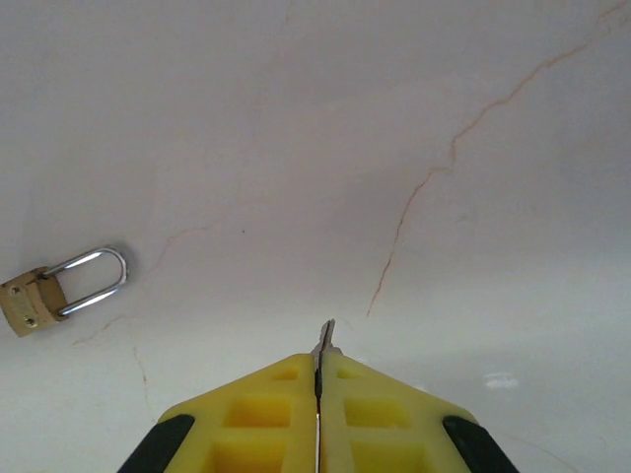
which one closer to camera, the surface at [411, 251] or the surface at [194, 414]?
The surface at [194, 414].
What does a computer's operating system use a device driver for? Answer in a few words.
Communicating with a hardware device
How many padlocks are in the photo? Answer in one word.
One
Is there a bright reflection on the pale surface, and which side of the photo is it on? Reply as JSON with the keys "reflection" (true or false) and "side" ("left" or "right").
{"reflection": true, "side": "right"}
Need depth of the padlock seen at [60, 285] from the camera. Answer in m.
Approximately 0.203 m.
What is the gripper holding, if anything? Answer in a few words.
Nothing, its jaws look empty
